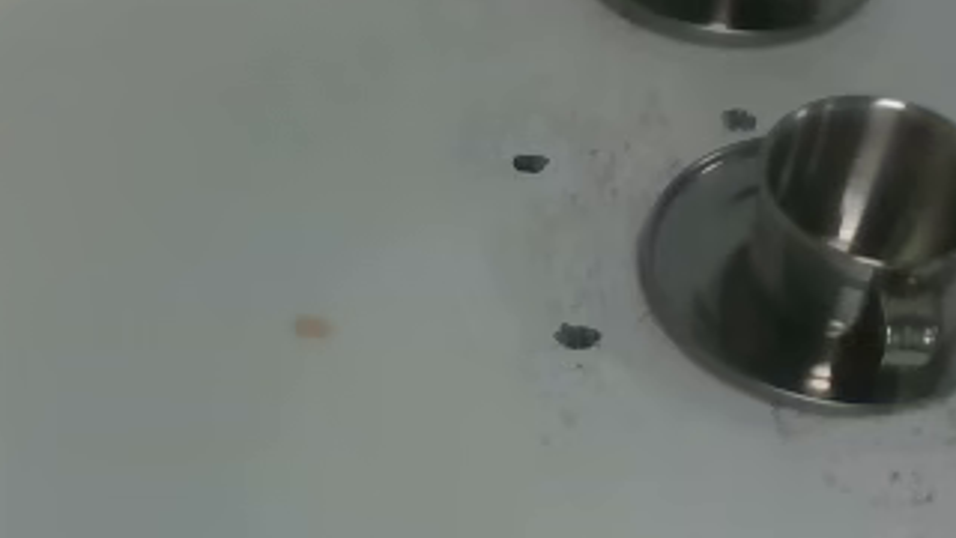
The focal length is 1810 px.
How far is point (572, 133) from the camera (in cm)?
51.0
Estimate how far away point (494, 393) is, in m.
0.458
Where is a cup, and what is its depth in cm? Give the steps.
Pixel: (876, 195)
Edge pixels: (810, 330), (916, 108)
Apparent size = √((916 - 810)² + (330 - 108)²) = 246 px
True size ≈ 6.2 cm
Distance = focal length · true size / apparent size = 1810 · 6.2 / 246 = 45.6 cm
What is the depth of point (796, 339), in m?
0.452
